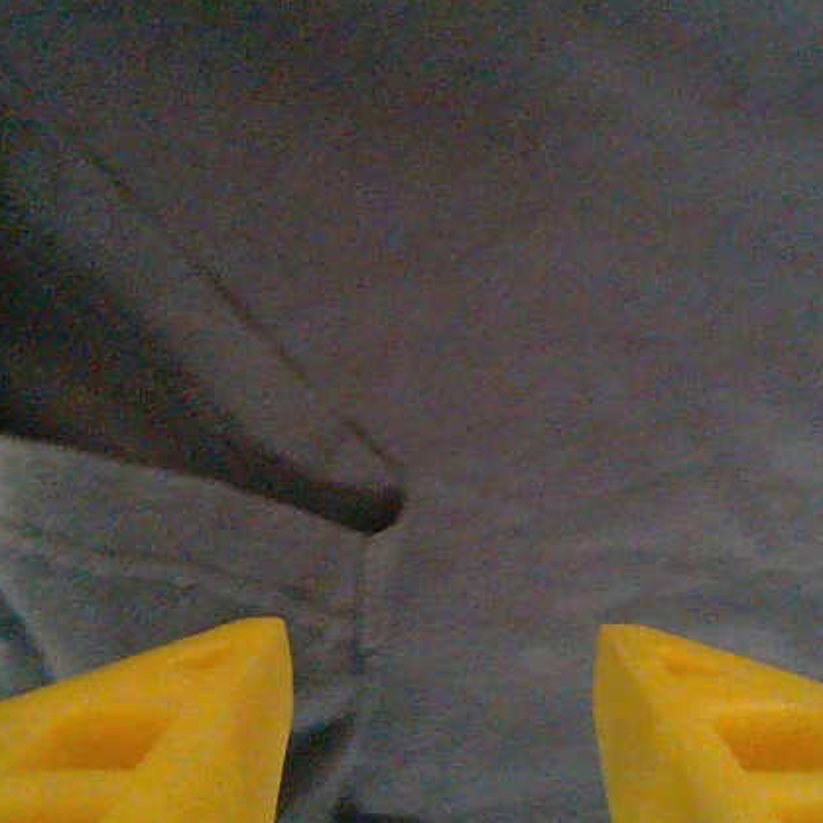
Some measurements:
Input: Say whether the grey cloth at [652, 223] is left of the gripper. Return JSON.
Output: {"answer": false}
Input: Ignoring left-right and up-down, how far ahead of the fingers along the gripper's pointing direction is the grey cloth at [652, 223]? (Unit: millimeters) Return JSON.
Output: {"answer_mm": 112}
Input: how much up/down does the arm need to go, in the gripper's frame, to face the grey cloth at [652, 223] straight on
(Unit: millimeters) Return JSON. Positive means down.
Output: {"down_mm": -23}
